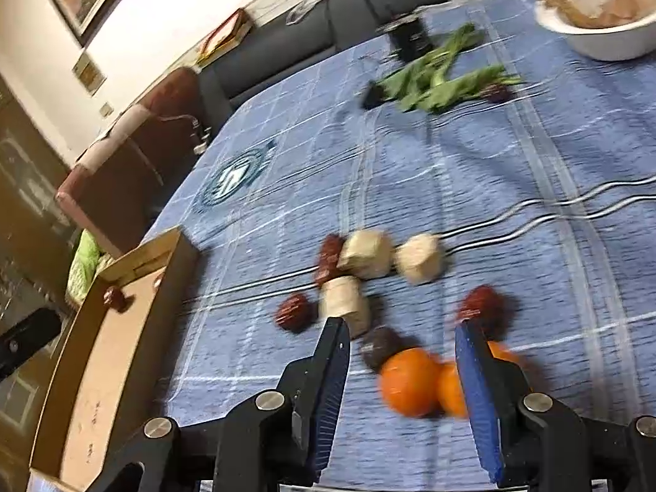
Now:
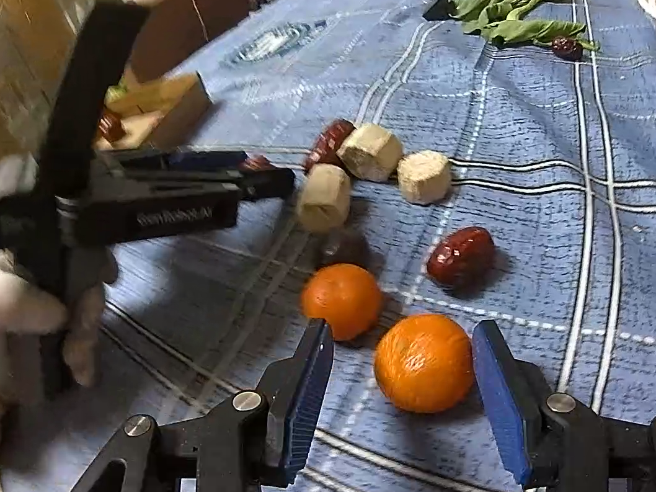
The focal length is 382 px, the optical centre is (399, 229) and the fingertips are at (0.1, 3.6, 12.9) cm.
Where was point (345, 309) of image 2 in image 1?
[412, 391]
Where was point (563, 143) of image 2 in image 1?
[524, 183]
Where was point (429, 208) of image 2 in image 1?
[436, 283]
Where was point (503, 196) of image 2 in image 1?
[492, 249]
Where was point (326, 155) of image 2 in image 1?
[332, 270]
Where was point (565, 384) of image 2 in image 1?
[594, 379]
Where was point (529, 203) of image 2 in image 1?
[515, 247]
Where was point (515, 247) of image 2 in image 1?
[517, 287]
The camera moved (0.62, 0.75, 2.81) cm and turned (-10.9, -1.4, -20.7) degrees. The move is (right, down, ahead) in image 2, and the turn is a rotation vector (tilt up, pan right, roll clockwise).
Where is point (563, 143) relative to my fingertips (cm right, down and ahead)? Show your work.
Same point in image 1: (524, 183)
Lens distortion: too large to triangulate
Depth ≈ 20.0 cm
Right of the camera ≈ 9.4 cm
Down from the camera ≈ -4.9 cm
Offset = (right, down, depth) − fingertips = (9.4, -4.9, 20.0) − (0.1, 3.6, 12.9) = (9.3, -8.5, 7.1) cm
Between the fingers? no
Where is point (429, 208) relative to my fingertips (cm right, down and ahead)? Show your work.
Same point in image 1: (436, 283)
Lens distortion: small
With the camera's turn undone = (436, 283) rotated by (10.9, 1.4, 20.7) degrees = (436, 223)
Parallax in y = 223 − 208 = 15 px
Pixels from centre = 223 − 229 = -6 px
Depth = (focal length × move down − pixels from centre × move ahead) ÷ parallax = (382 × 0.75 − (-6) × 2.81) ÷ 15 = (286.5 − (-16.86)) ÷ 15 = 303.36 ÷ 15 = 20.2 cm
Right of the camera = (x − centre x) × depth ÷ focal length = (429 − 399) × 20.2 ÷ 382 = 1.6 cm
Down from the camera = (y − centre y) × depth ÷ focal length = (208 − 229) × 20.2 ÷ 382 = -1.1 cm
Offset = (right, down, depth) − fingertips = (1.6, -1.1, 20.2) − (0.1, 3.6, 12.9) = (1.5, -4.7, 7.3) cm
Between the fingers? no
